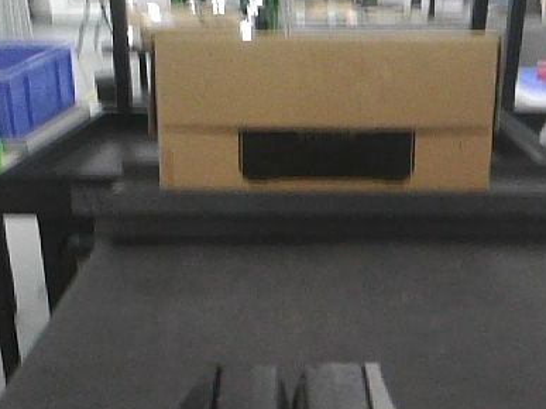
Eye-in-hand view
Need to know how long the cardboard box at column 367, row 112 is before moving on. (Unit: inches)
~17.6 inches
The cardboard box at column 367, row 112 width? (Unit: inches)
~8.1 inches
